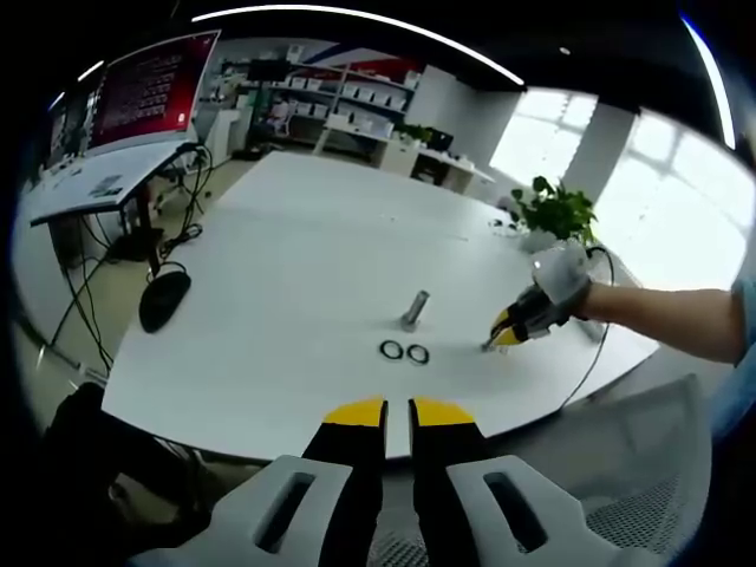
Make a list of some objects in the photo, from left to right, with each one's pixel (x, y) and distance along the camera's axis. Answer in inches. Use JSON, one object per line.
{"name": "white desk", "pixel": [319, 286], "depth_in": 15.8}
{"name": "metal bolt", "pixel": [410, 320], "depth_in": 15.3}
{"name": "green potted plant", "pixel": [421, 134], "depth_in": 117.6}
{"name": "black monitor", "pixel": [440, 141], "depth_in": 132.7}
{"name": "white desk", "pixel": [460, 174], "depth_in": 126.6}
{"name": "green potted plant", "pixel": [552, 214], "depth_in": 33.3}

